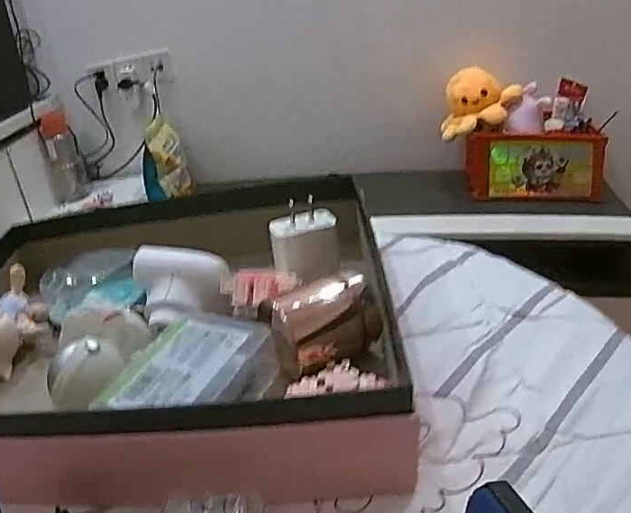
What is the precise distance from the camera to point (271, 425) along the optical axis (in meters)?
0.20

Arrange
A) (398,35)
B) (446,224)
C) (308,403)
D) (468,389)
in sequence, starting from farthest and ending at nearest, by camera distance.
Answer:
(398,35) → (446,224) → (468,389) → (308,403)

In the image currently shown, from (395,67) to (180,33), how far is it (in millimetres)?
550

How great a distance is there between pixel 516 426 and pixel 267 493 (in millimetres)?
121

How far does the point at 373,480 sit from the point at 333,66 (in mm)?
1270

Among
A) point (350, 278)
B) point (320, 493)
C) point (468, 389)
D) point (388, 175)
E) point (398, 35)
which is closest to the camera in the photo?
point (320, 493)

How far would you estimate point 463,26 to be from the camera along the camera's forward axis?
1266 mm

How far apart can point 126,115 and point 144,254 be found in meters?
1.26

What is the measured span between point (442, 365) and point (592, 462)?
0.10m

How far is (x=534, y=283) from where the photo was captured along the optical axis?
1.151ft

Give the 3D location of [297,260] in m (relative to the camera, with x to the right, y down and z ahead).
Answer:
(-0.011, 0.002, 0.342)

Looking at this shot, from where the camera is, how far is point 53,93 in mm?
1435

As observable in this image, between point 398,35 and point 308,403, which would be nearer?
point 308,403

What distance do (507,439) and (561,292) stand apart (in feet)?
0.45

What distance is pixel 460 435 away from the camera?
24.6cm

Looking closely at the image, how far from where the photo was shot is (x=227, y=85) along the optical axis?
139.7 centimetres

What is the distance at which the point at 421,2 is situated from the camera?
4.104ft

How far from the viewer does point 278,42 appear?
1.33 meters

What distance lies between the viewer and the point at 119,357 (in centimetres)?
27.0

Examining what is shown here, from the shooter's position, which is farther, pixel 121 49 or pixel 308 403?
pixel 121 49

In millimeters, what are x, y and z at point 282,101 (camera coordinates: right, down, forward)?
(-76, -402, 1405)

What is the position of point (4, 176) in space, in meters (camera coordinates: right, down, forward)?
(-0.756, -0.220, 1.217)
